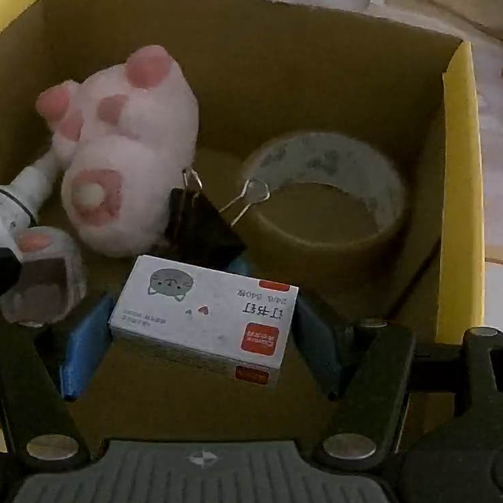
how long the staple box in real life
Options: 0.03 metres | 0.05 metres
0.05 metres
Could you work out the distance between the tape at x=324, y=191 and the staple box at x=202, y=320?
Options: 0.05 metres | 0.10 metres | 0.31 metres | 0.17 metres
0.17 metres
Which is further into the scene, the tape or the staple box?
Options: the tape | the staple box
the tape
